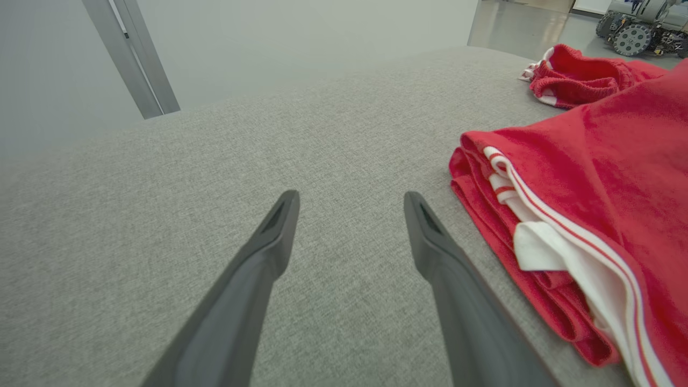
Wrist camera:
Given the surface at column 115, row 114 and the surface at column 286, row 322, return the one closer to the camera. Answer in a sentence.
From the camera's viewpoint, the closer of the surface at column 115, row 114 and the surface at column 286, row 322 is the surface at column 286, row 322.
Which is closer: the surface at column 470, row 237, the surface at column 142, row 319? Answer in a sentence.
Between the surface at column 470, row 237 and the surface at column 142, row 319, the one closer to the camera is the surface at column 142, row 319.
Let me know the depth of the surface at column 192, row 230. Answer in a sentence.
The distance from the camera to the surface at column 192, row 230 comes out to 15.6cm.
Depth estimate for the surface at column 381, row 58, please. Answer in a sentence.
From the viewpoint of this photo, the surface at column 381, row 58 is 77.9cm away.
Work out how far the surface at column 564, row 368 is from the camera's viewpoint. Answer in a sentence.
The camera sees the surface at column 564, row 368 at a depth of 11.2cm.
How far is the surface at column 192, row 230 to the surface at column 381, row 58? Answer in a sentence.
distance from the surface at column 192, row 230 to the surface at column 381, row 58 is roughly 76.3cm
